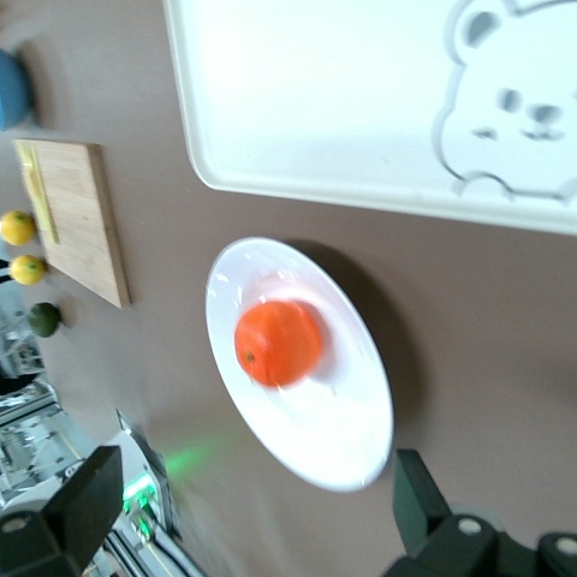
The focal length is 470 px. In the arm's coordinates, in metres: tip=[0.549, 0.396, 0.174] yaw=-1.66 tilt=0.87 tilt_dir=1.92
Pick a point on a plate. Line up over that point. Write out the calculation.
Plate: at (326, 446)
Spot straight below the gripper: (488, 302)
Gap right in the image ≈ -0.110 m
Gap up in the image ≈ -0.177 m
Image right, in the arm's axes = (cos(yaw), sin(yaw)) = (cos(-1.66), sin(-1.66)) = (-0.089, -0.996)
Image up, in the arm's axes = (-sin(yaw), cos(yaw)) = (0.996, -0.089)
Move = gap right × image right + gap up × image up = -0.110 × (-0.089, -0.996) + (-0.177) × (0.996, -0.089) = (-0.167, 0.125) m
Target = tip + move = (0.549, 0.396) + (-0.167, 0.125) = (0.382, 0.521) m
Distance to move = √((-0.167)² + 0.125²) = 0.209 m
Lined up to begin with (within 0.02 m)? 0.209 ≥ 0.02, so no
